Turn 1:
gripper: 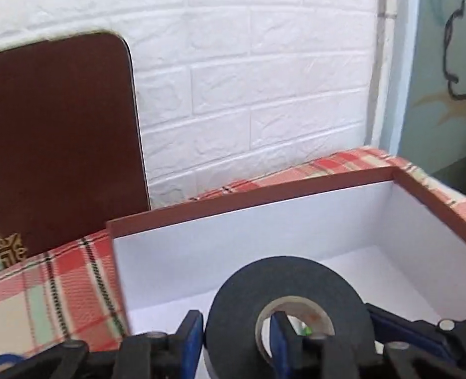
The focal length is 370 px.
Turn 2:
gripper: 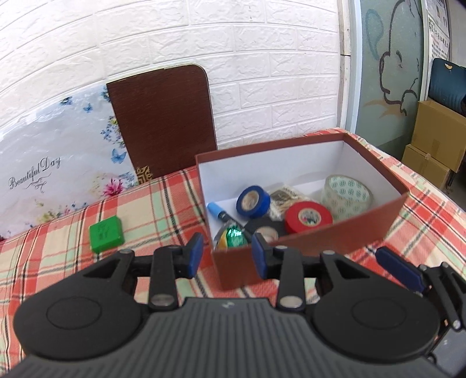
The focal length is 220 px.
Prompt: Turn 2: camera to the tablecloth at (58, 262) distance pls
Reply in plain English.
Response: Seen from the camera, the tablecloth at (58, 262) lies at a depth of 11.7 inches.

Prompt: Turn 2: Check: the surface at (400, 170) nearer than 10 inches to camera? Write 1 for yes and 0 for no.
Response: 0

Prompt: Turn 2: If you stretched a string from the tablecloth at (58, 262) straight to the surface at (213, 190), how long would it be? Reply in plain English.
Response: The distance separating the tablecloth at (58, 262) and the surface at (213, 190) is roughly 13.0 inches.

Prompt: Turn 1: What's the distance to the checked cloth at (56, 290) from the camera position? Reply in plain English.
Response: The checked cloth at (56, 290) has a depth from the camera of 13.4 inches.

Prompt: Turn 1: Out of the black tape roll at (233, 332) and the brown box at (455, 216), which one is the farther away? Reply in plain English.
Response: Between the black tape roll at (233, 332) and the brown box at (455, 216), the greater distance from the camera belongs to the brown box.

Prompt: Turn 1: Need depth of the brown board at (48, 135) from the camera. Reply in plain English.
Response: Along the camera's viewing axis, the brown board at (48, 135) is 14.2 inches out.

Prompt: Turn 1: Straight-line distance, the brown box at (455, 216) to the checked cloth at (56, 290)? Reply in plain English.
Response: The segment joining the brown box at (455, 216) and the checked cloth at (56, 290) has a length of 15.4 inches.

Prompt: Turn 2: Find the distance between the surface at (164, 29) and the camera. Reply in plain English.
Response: The depth at the surface at (164, 29) is 13.6 inches.

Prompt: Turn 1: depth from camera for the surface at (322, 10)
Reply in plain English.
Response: The surface at (322, 10) is at a depth of 21.1 inches.

